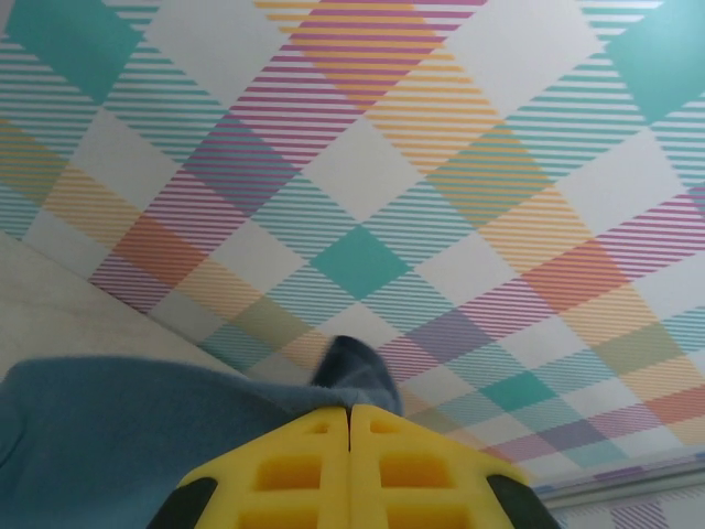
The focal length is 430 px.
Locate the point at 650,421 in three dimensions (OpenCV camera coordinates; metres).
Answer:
(0.490, 0.250, 0.688)

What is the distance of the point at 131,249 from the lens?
532mm

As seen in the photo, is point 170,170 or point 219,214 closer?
point 170,170

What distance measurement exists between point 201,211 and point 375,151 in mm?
207

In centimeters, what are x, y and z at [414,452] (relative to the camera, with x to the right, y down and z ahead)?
(1.1, 3.0, 7.0)

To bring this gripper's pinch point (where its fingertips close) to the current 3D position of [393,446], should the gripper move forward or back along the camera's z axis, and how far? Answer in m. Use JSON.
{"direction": "back", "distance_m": 0.022}

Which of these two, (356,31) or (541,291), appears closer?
(356,31)

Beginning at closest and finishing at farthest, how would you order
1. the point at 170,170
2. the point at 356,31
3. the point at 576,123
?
1. the point at 356,31
2. the point at 576,123
3. the point at 170,170

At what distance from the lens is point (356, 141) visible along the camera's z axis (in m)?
0.41

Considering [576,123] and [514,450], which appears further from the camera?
[514,450]

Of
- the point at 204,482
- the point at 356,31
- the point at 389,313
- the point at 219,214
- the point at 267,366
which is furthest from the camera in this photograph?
the point at 267,366

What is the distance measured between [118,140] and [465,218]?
0.36 metres

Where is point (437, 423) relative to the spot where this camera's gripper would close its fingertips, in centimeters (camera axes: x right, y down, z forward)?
(15.9, 24.0, 66.0)

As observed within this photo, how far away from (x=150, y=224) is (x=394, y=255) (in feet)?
0.94

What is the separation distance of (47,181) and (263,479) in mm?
526

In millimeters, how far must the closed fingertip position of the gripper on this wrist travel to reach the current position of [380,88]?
337

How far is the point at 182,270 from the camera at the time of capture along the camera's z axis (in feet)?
1.80

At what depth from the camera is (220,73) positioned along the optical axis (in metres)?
0.37

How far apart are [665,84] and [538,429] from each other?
0.58 m

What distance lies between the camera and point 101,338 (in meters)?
0.55

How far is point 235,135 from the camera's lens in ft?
1.35

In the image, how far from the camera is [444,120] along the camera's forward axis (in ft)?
1.26

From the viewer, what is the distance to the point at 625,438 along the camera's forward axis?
731mm

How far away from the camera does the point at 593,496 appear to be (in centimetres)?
84.4

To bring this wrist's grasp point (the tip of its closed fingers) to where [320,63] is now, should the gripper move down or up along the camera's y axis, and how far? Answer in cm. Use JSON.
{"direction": "up", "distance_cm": 20.5}

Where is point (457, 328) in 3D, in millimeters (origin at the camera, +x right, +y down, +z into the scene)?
(148, 84, 575)

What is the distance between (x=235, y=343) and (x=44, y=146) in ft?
1.13
